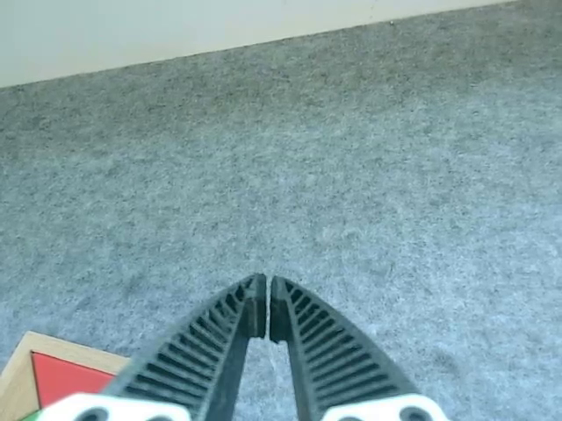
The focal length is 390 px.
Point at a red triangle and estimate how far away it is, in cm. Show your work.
Location: (59, 377)
Opposite edges: (35, 380), (97, 370)
Apparent size = √((97 − 35)² + (380 − 370)²) = 63 px
Physical size ≈ 3.4 cm
Distance = focal length × physical size ÷ apparent size = 390 × 3.4 ÷ 63 = 21.0 cm
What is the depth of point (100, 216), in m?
0.277
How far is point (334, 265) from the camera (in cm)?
23.0
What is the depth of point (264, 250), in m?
0.242
